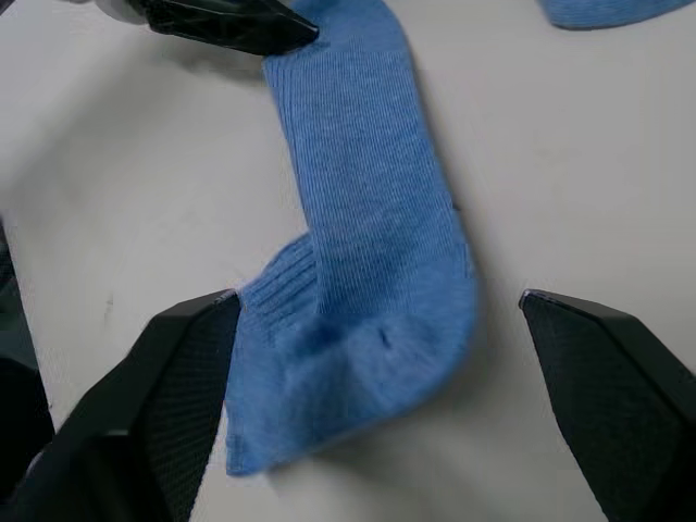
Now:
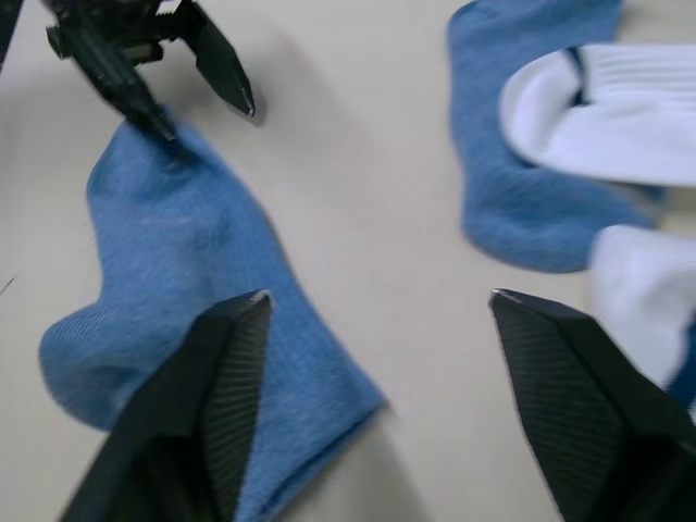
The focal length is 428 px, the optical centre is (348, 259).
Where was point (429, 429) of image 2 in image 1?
[651, 191]
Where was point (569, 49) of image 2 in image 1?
out of view
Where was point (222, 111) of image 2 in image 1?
[228, 60]
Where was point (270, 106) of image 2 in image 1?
hidden
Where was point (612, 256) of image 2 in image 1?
out of view
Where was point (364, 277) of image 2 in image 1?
[481, 110]
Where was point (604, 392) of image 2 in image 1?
on the gripper
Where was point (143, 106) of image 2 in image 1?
moved
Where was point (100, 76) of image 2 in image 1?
moved
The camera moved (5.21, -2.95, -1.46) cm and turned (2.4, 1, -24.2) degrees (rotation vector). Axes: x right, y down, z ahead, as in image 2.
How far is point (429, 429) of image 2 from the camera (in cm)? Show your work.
Same point in image 1: (651, 191)
Lens distortion: small
Without the rotation = (651, 191) rotated by (-2.4, -1, 24.2) degrees = (638, 336)
Shift in x = 638 - 429 = 209 px
Pixels from centre = 638 - 348 = 290 px
Depth = (focal length * move right - pixels from centre * move ahead) / shift = (428 * 5.21 - 290 * (-1.46)) / 209 = (2229.88 - (-423.4)) / 209 = 2653.28 / 209 = 12.7 cm
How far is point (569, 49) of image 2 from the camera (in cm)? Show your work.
Same point in image 1: out of view, so can't triangulate
Depth by eye ≈ 18.9 cm
